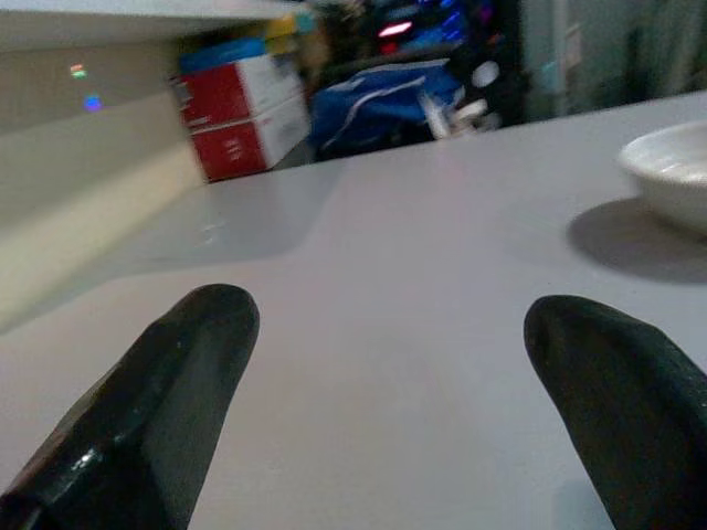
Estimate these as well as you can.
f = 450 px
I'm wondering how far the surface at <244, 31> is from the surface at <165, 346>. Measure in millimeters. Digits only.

961

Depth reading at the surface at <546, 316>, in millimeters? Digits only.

95

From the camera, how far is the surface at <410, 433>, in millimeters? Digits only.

240

